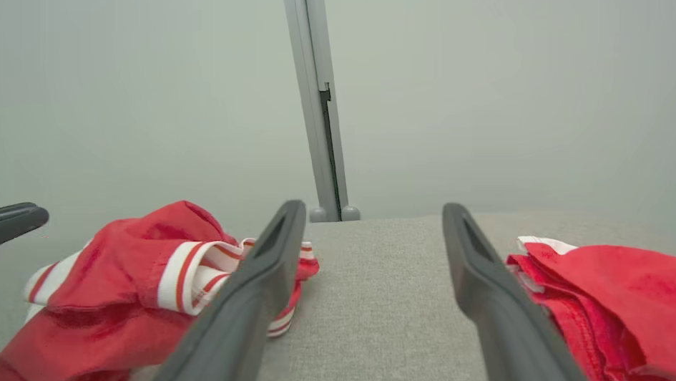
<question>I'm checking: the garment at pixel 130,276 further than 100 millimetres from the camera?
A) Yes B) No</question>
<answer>A</answer>
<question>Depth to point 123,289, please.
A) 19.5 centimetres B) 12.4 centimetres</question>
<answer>A</answer>
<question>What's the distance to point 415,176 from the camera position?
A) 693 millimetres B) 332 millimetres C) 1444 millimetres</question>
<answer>A</answer>
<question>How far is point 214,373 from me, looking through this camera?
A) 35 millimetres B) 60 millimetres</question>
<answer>B</answer>
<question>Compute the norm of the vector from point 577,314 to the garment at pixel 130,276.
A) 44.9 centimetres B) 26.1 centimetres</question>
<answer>B</answer>
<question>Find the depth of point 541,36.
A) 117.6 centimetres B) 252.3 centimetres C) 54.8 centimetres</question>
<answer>C</answer>
